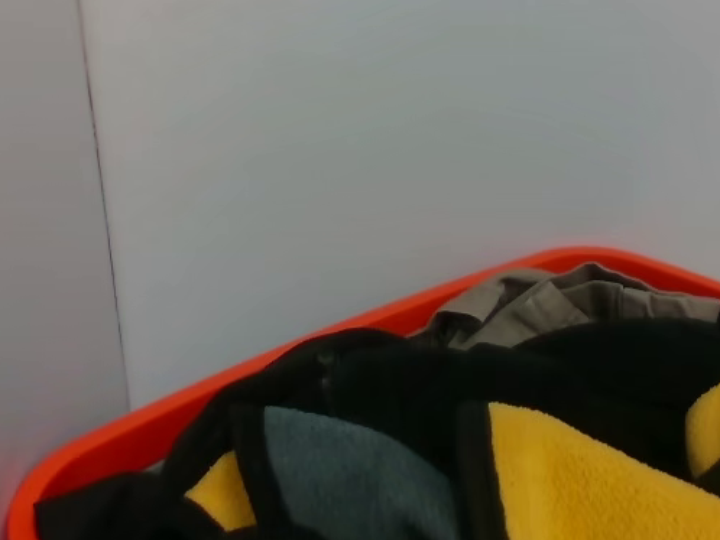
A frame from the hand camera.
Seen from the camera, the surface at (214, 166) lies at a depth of 0.38 m.
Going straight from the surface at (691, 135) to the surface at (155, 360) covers 0.30 m.
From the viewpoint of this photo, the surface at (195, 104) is 0.37 m away.
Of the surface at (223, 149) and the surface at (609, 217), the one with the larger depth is the surface at (609, 217).
